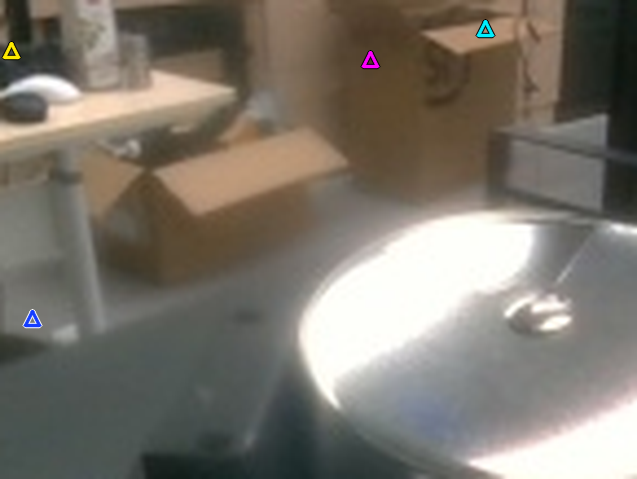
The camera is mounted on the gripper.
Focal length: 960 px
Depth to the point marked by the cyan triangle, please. 9.3 feet
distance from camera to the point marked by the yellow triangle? 5.3 feet
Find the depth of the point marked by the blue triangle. 7.4 feet
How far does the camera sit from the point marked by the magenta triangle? 9.4 feet
